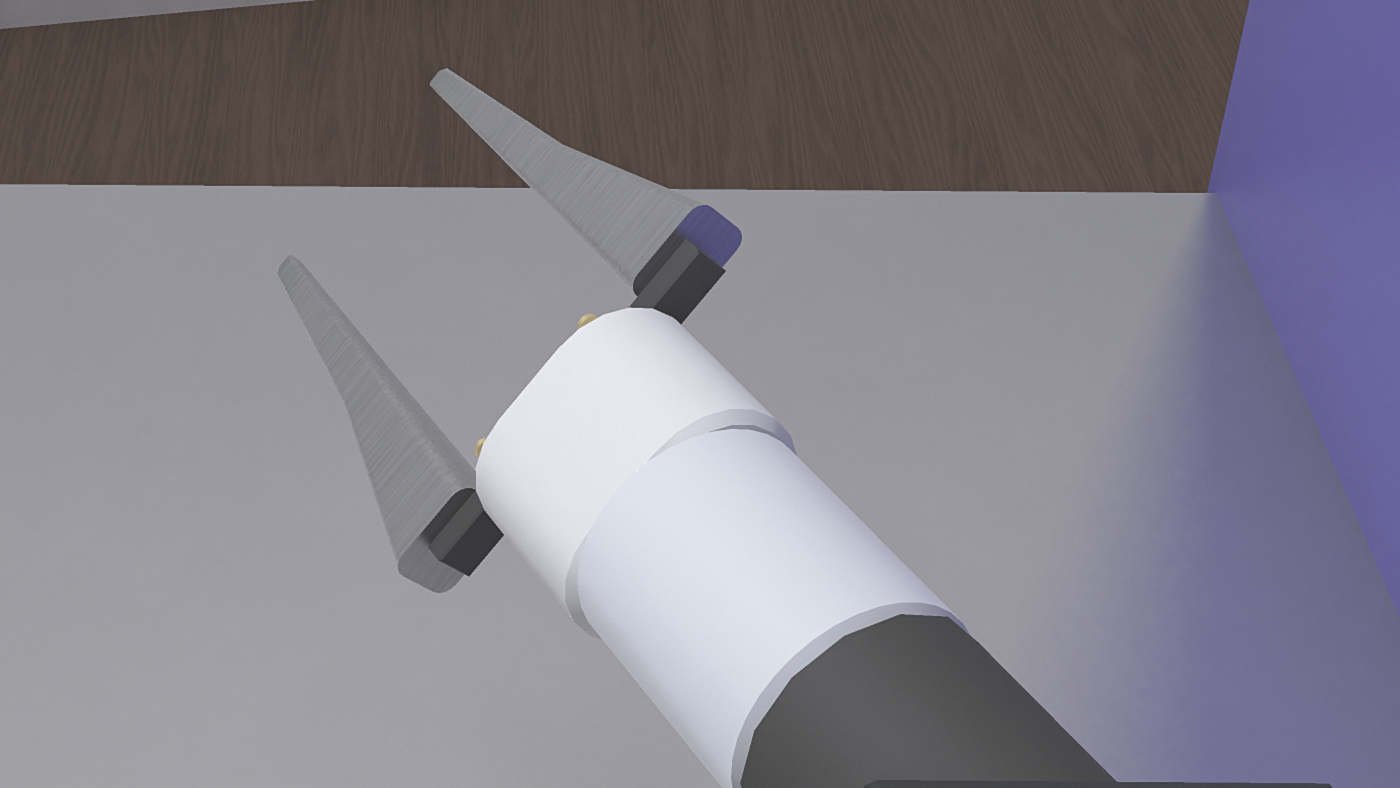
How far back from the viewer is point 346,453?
0.911m

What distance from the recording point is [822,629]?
42.9cm

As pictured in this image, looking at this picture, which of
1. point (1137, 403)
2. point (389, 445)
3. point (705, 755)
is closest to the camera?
point (705, 755)

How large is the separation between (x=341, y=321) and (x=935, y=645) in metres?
0.209

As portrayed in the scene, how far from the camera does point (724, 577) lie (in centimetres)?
44.5

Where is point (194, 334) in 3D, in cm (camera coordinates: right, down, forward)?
(-20.0, -2.3, 96.3)

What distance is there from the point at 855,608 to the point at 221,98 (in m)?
2.385

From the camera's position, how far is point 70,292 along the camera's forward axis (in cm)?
98.0

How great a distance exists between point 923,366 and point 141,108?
1886mm

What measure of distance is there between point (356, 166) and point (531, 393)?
7.097 feet

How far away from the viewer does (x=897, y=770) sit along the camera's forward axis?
40.6 cm

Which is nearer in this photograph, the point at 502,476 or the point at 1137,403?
the point at 502,476

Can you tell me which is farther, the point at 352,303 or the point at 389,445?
the point at 352,303

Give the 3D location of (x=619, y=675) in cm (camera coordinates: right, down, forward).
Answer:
(-2.7, 9.5, 82.7)

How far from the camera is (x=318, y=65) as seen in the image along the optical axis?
2789mm

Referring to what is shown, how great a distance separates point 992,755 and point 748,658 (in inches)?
2.02

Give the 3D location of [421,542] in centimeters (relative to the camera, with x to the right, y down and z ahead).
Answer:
(-6.0, 3.2, 52.6)

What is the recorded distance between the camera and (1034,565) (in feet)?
2.897

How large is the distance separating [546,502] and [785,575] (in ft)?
0.226

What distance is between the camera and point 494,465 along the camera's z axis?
1.658 feet

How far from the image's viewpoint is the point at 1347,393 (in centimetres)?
92.4

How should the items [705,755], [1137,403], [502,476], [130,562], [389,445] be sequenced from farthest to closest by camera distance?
[1137,403] > [130,562] > [389,445] > [502,476] > [705,755]
